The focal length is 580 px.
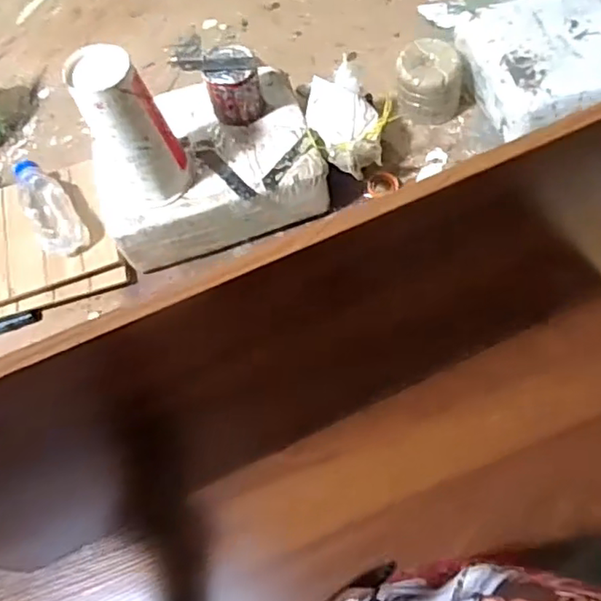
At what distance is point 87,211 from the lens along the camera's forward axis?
79.8 centimetres

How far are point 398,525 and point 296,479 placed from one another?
0.371 ft

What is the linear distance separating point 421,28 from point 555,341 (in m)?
0.58

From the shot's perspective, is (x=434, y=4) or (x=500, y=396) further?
(x=434, y=4)

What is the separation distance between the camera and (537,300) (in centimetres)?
60.1

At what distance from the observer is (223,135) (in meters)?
0.73

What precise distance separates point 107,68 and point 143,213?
18.2cm

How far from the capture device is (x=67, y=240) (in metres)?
0.75

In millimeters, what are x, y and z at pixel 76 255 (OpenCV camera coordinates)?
(-277, -59, 764)

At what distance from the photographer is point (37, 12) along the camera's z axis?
1.02 meters

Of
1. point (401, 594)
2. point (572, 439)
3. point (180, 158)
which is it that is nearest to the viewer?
point (401, 594)

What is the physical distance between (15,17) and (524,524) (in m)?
1.10

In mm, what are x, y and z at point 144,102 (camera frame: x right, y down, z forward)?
(-153, -199, 586)

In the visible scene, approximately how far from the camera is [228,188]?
689mm

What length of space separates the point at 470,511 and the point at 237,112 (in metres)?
0.51

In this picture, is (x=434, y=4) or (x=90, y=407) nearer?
(x=90, y=407)

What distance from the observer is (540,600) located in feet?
0.84

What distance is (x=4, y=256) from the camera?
78.6 centimetres

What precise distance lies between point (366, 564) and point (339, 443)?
0.12 meters

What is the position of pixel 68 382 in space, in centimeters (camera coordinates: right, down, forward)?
(-26.5, 9.3, 71.9)

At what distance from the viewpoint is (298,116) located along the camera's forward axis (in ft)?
2.40

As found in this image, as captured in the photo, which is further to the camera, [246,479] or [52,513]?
[52,513]

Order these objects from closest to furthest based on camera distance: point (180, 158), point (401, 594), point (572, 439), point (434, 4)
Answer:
point (401, 594)
point (572, 439)
point (180, 158)
point (434, 4)
